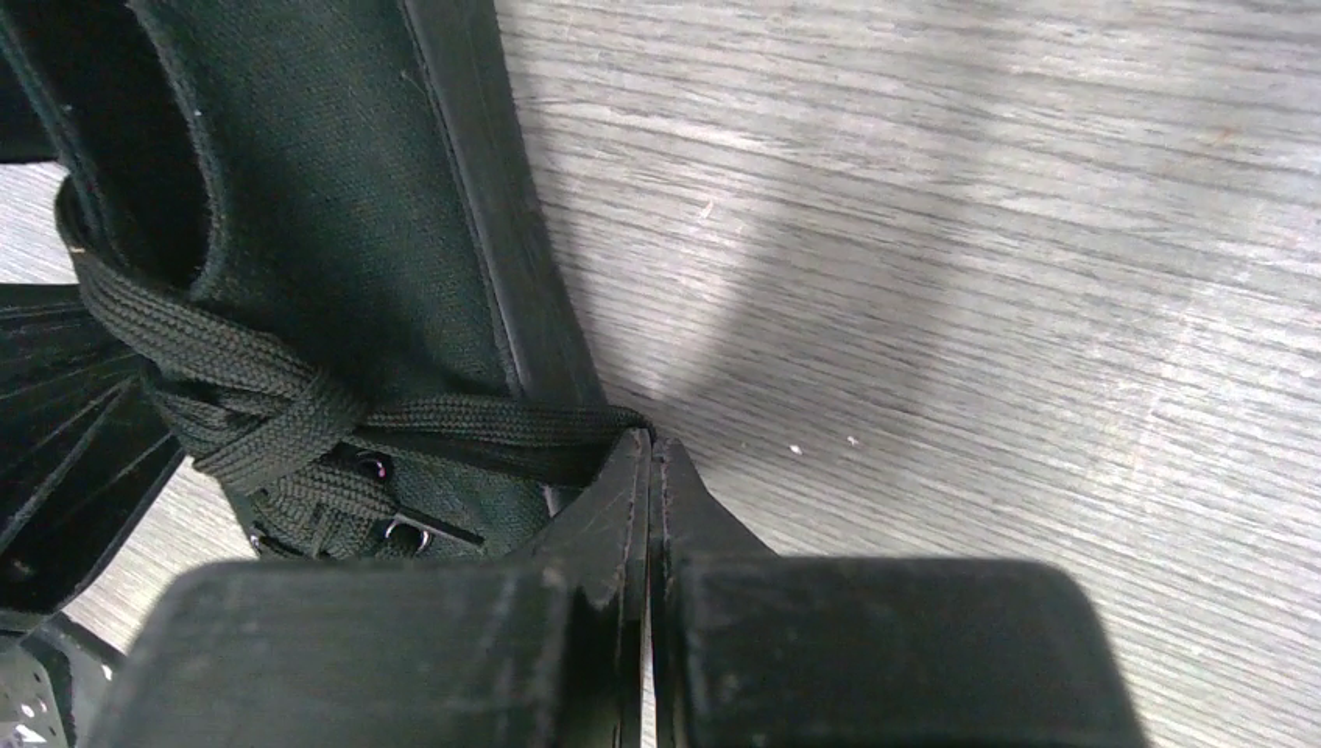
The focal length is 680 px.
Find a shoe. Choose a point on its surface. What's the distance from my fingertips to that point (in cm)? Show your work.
Where the fingertips would meet: pixel (650, 452), depth: about 14.9 cm
Shoe: pixel (299, 218), depth: about 11.9 cm
Forward = object depth - fingertip depth = 11.9 - 14.9 = -3.0 cm
Right of the fingertips: about -6.2 cm
Down from the fingertips: about -4.5 cm
Total distance = sqrt(forward^2 + right^2 + down^2) = sqrt((-3.0)^2 + (-6.2)^2 + (-4.5)^2) = 8.2 cm
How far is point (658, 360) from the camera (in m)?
0.146
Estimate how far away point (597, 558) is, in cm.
8.0
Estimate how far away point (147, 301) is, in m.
0.106
